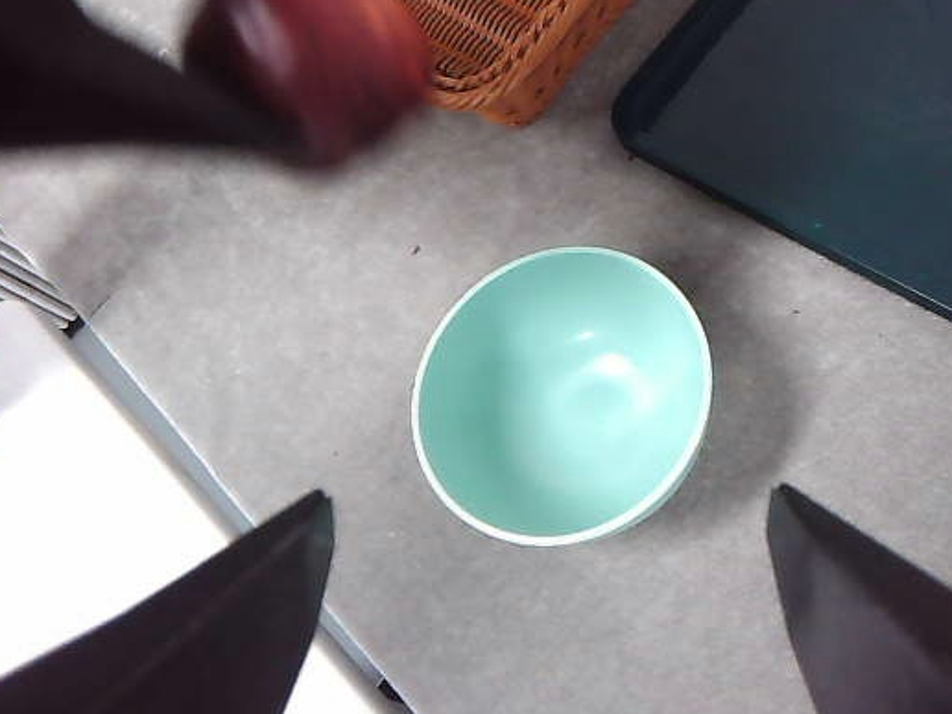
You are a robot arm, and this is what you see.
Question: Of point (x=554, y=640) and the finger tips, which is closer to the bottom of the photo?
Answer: point (x=554, y=640)

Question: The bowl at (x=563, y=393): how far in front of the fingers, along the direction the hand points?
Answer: approx. 229 mm

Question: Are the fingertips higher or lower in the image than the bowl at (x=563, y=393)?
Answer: lower

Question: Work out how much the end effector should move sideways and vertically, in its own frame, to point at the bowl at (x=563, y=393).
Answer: right by 6 mm / down by 95 mm

